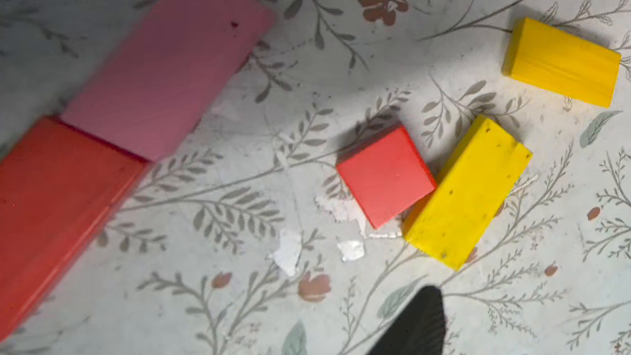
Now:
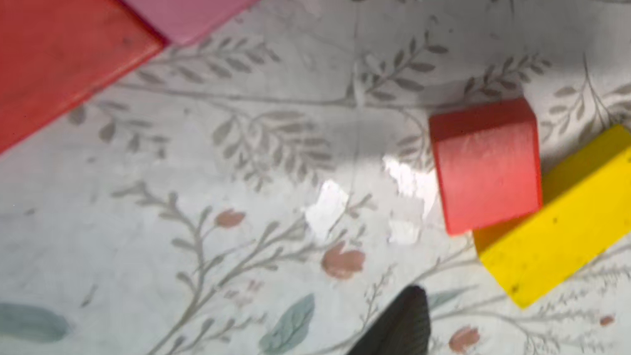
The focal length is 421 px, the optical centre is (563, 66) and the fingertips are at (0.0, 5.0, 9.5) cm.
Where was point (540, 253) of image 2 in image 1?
[451, 220]
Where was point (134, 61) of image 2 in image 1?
[130, 179]
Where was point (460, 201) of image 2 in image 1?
[373, 201]
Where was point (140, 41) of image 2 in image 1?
[131, 166]
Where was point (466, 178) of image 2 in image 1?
[375, 189]
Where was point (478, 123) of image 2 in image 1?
[370, 149]
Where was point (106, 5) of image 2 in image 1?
[107, 152]
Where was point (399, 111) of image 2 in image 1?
[314, 162]
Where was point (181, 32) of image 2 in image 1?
[154, 153]
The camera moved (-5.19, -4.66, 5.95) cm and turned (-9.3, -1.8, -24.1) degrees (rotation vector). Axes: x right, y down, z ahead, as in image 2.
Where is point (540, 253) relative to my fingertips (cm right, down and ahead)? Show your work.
Same point in image 1: (451, 220)
Lens distortion: small
Corrected for the turn = (451, 220) rotated by (9.3, 1.8, 24.1) degrees = (431, 94)
Shift in y = 94 - 253 = -159 px
Pixels from centre = 94 - 66 = 28 px
Depth = (focal length · move down - pixels from centre · move ahead) / shift = (421 · (-4.66) - 28 · 5.95) / (-159) = (-1961.86 - 166.6) / (-159) = -2128.46 / (-159) = 13.4 cm
Right of the camera ≈ -0.7 cm
Down from the camera ≈ 5.6 cm
Offset = (right, down, depth) - fingertips = (-0.7, 5.6, 13.4) - (0.0, 5.0, 9.5) = (-0.7, 0.6, 3.9) cm
Between the fingers? no
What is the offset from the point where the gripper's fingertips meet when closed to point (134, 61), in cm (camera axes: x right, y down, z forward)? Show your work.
Same point in image 1: (130, 179)
Lens distortion: small, but non-square pixels can throw off triangulation
Depth ≈ 8.2 cm
Right of the camera = (x - centre x) · depth / focal length = (134 - 563) · 8.2 / 421 = -8.4 cm
Down from the camera = (y - centre y) · depth / focal length = (61 - 66) · 8.2 / 421 = -0.1 cm
Offset = (right, down, depth) - fingertips = (-8.4, -0.1, 8.2) - (0.0, 5.0, 9.5) = (-8.4, -5.1, -1.3) cm
Between the fingers? no
